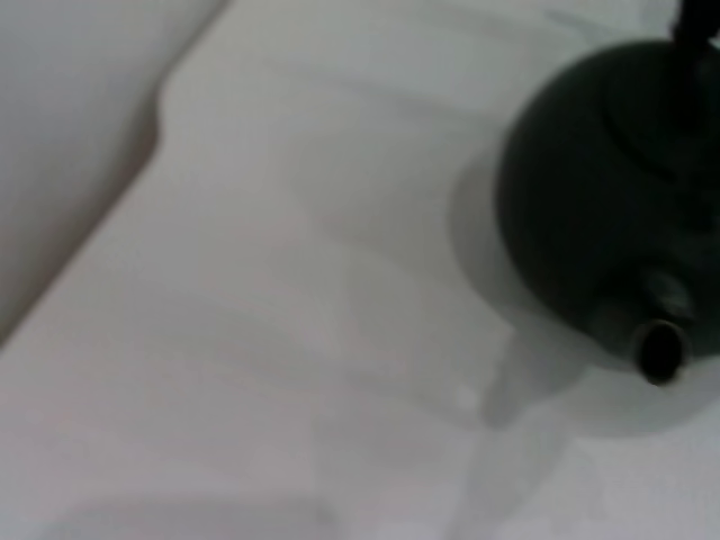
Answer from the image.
the surface at (75, 321) further than 70 cm from cam
Return JSON. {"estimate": false}
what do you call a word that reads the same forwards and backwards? a palindrome
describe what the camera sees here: A blurry view of a dark teapot at the right on a pale surface with soft shadows, with the surface's notched edge running along the left.
i need the depth for the surface at (677, 168)
I need it in cm. Return JSON. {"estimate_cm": 22.8}
What distance is the surface at (216, 30) from the camera at (cm)? Return JSON. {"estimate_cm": 39.5}
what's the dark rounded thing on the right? It looks like a dark teapot or kettle, partly cut off by the frame.
Okay, how far behind the spout seen at (660, 350) does the teapot seen at (608, 203) sit (cm)? Return JSON. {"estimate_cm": 3.4}
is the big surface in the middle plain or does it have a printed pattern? It looks plain, with only soft shadows across it and no printed pattern.
